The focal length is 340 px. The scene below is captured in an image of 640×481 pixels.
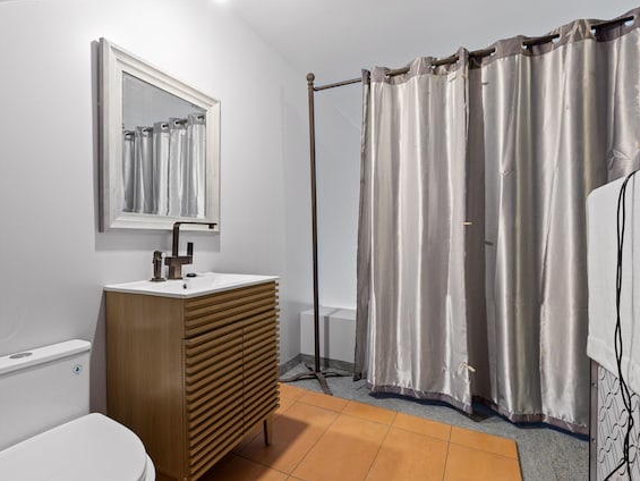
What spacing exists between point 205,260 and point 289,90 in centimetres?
168

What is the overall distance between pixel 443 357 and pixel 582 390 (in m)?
0.70

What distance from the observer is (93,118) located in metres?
1.38

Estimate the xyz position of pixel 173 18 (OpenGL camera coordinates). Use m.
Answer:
(-0.77, 1.17, -1.76)

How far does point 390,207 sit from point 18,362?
206cm

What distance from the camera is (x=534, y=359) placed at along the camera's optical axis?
202cm

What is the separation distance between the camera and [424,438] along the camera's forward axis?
1.85 m

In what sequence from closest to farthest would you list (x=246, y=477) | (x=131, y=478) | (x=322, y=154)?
(x=131, y=478)
(x=246, y=477)
(x=322, y=154)

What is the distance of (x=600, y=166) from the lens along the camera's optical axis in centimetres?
186

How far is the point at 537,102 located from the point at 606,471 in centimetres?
181

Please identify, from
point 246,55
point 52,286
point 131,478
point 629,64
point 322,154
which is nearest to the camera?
point 131,478

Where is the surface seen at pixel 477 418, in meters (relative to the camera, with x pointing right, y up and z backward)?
(0.93, -1.05, -2.06)

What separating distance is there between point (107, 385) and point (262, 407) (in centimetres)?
70

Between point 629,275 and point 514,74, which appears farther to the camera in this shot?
point 514,74

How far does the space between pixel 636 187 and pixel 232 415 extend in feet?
5.18

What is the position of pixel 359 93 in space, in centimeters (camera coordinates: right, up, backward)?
(36, 133, -311)

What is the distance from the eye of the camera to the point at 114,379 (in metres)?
1.40

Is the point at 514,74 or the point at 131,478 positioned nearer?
the point at 131,478

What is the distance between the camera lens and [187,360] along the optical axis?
1.23m

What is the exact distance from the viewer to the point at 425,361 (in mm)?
2224

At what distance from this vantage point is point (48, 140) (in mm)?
1230

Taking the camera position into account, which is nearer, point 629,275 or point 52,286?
point 629,275

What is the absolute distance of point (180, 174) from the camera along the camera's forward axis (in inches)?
71.2
